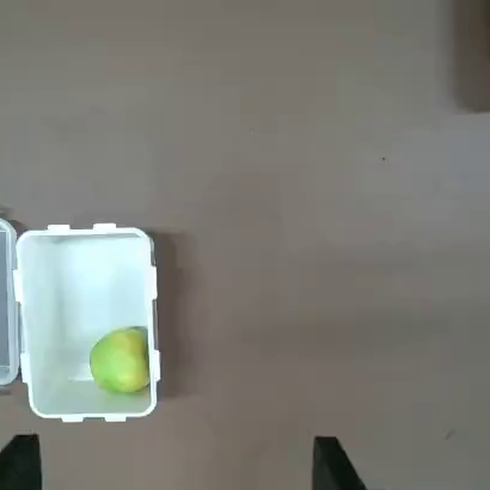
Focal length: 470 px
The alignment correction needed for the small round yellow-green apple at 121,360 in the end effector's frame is 0.10 m left and 0.08 m down.
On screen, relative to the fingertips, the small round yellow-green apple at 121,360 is higher.
